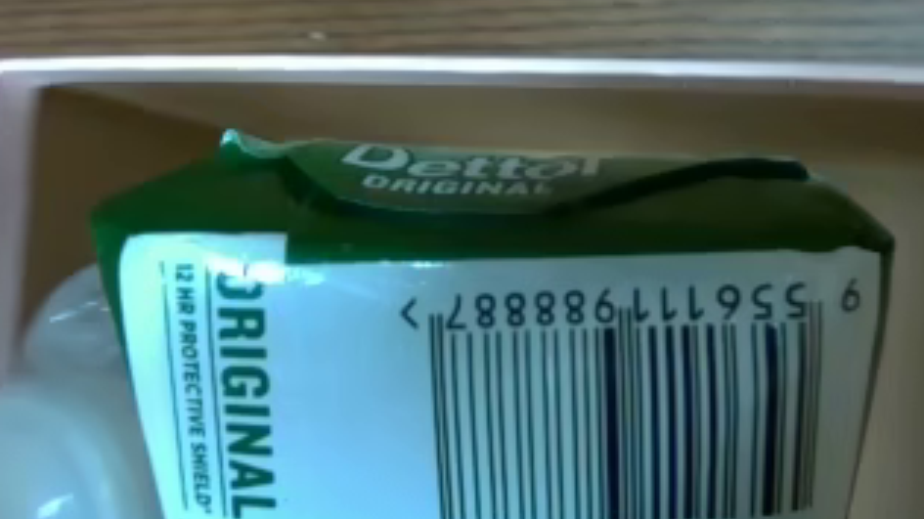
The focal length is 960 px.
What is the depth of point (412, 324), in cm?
6.0
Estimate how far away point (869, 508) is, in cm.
21.8
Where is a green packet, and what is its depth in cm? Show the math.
Position in the image: (503, 362)
Endpoints: (148, 445), (851, 479)
Apparent span = sqrt((851 - 148)^2 + (479 - 445)^2) = 704 px
Actual span: about 4.7 cm
Depth = focal length * actual span / apparent span = 960 * 4.7 / 704 = 6.4 cm
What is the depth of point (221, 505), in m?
0.064
